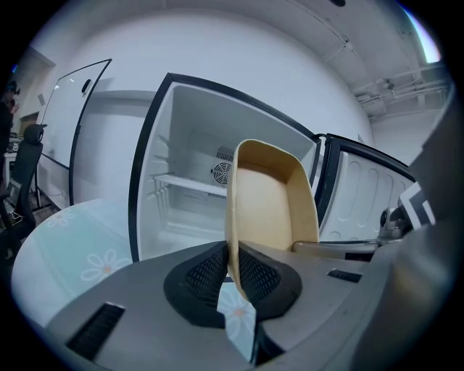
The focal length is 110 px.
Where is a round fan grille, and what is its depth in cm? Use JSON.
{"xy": [221, 170], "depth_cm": 39.8}
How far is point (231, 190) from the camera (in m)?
0.110
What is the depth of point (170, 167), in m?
0.298
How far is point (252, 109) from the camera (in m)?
0.194
